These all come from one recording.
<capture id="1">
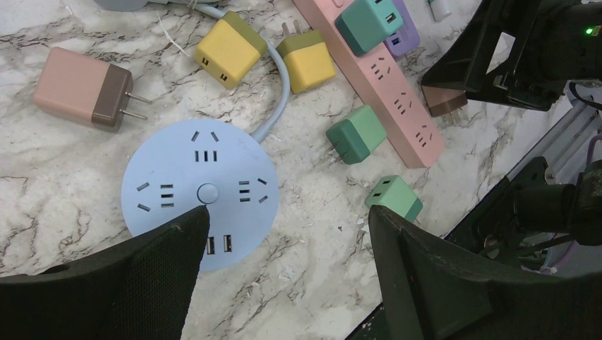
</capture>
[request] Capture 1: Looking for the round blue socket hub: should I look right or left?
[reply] left
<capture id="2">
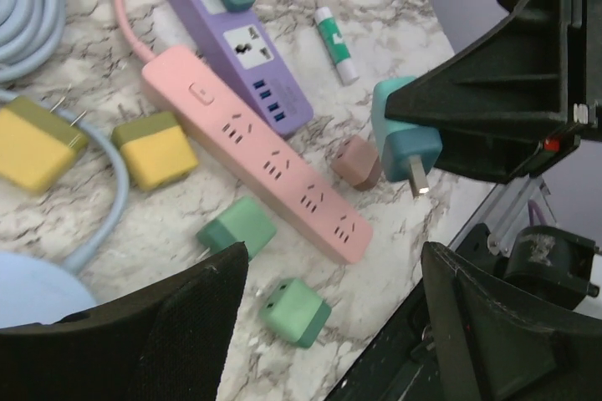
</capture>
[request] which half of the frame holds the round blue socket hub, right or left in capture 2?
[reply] left
